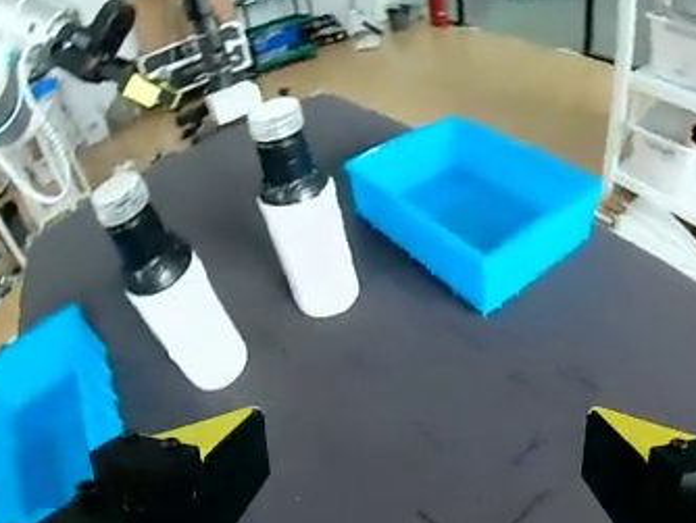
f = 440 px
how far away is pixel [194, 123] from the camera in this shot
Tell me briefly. The camera sees pixel [194, 123] at a depth of 287.1 cm.
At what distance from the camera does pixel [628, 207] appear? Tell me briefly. Pixel [628, 207] appears at a camera distance of 134.4 cm.
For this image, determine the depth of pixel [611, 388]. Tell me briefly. Pixel [611, 388] sits 29.2 cm from the camera.
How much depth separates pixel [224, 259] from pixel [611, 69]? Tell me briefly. Relative to the camera, pixel [611, 69] is deeper than pixel [224, 259] by 220.7 cm.
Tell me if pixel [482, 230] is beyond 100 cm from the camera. no
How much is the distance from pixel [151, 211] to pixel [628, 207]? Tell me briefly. The straight-line distance between pixel [151, 211] and pixel [628, 207] is 155.9 cm.
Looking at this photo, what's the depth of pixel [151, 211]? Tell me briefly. In this image, the depth of pixel [151, 211] is roughly 28.4 cm.
